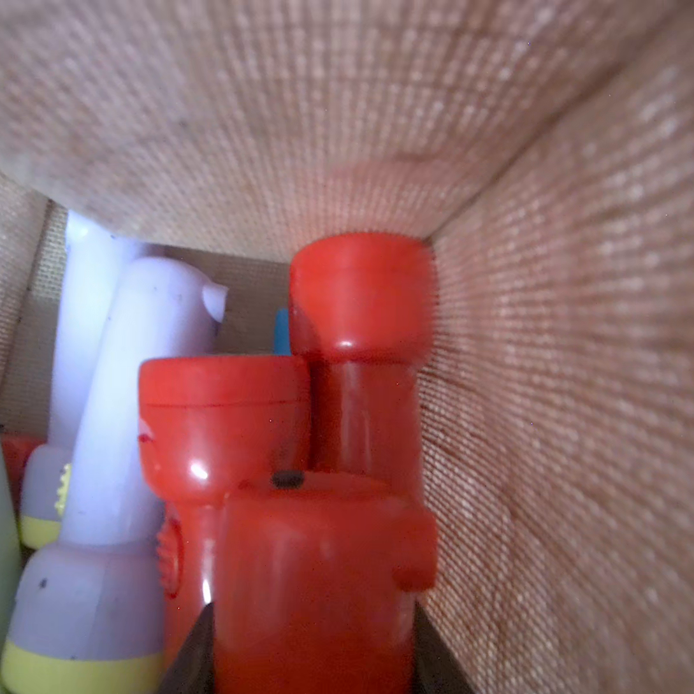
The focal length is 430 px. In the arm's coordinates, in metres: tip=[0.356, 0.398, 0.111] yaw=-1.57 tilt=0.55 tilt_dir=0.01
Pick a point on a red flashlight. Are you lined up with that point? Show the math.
Red flashlight: at (315, 549)
Spot straight below the gripper: (316, 626)
Offset right in the image ≈ 0.000 m
Offset up in the image ≈ 0.024 m
Image right, in the arm's axes = (cos(yaw), sin(yaw)) = (cos(-1.57), sin(-1.57)) = (0.001, -1.000)
Image up, in the arm's axes = (-sin(yaw), cos(yaw)) = (1.000, 0.001)
Move = offset right · image right + offset up · image up = 0.000 · (0.001, -1.000) + 0.024 · (1.000, 0.001) = (0.024, 0.000) m
Target = tip + move = (0.356, 0.398) + (0.024, 0.000) = (0.380, 0.398) m
Length of the move = √(0.024² + 0.000²) = 0.024 m
Lined up (within 0.02 m)? 0.024 ≥ 0.02, so no
